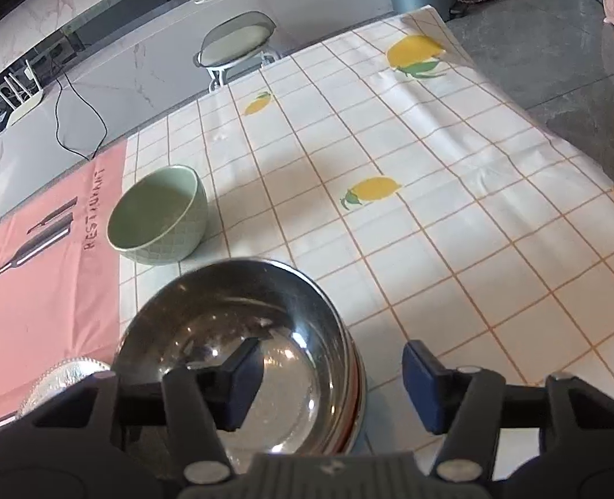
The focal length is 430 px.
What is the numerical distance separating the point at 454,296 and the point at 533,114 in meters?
0.864

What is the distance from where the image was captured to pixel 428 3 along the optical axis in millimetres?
1285

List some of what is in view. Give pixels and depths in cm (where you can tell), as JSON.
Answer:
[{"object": "steel bowl", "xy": [239, 319]}, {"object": "checked lemon tablecloth", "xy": [457, 215], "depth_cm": 31.2}, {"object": "green bowl", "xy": [158, 215], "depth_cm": 39.6}]

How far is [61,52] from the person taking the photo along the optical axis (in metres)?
1.418

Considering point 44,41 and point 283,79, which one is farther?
point 44,41

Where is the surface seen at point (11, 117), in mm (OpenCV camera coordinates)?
(-1213, -529, 1387)

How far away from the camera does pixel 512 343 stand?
0.239 m

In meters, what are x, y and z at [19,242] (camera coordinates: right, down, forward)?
(-0.414, -0.009, 0.519)

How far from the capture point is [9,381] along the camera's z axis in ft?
1.189

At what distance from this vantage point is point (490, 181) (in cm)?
32.0

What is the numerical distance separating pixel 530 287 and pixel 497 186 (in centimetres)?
9.5

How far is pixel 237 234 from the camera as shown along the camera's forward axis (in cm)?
37.7

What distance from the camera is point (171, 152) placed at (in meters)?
0.507

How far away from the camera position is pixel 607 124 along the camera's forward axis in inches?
32.38

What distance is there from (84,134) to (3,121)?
0.408 meters

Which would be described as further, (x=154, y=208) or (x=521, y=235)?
(x=154, y=208)

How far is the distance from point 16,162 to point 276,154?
154.8 cm

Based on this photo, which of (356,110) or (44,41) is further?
(44,41)
